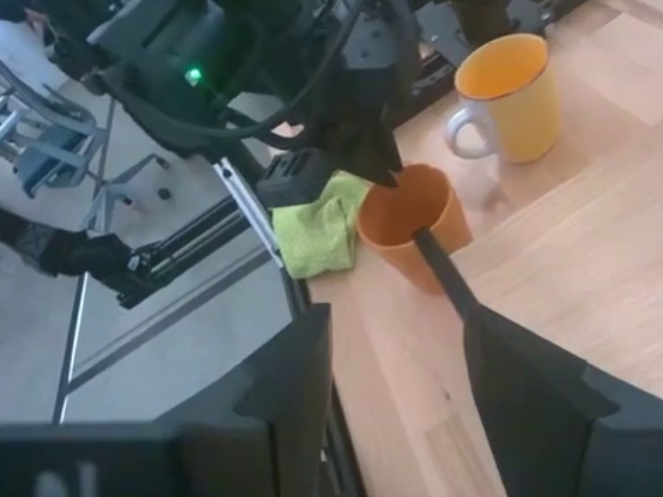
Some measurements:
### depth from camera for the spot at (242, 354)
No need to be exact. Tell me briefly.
Looks like 1.8 metres.

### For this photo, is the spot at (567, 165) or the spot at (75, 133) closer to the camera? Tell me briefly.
The spot at (567, 165), it seems.

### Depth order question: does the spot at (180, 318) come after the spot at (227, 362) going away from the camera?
Yes.

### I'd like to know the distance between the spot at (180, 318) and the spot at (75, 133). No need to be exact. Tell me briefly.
~1.2 metres

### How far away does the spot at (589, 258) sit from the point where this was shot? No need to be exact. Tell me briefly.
Estimated at 0.2 metres.

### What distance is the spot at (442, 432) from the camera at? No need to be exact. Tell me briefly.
0.4 metres, roughly.

